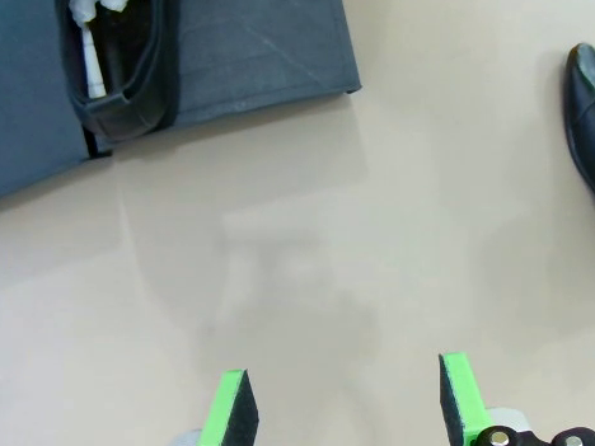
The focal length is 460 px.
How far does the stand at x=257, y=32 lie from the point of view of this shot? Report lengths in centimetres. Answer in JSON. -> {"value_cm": 34}
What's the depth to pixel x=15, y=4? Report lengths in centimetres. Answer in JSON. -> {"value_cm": 31}
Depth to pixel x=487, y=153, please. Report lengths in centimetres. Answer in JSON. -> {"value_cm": 41}
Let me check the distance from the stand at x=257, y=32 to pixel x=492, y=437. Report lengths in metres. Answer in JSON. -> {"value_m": 0.33}
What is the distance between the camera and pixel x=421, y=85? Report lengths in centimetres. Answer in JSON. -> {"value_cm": 42}
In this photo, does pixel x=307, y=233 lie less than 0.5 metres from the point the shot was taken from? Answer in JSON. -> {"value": true}
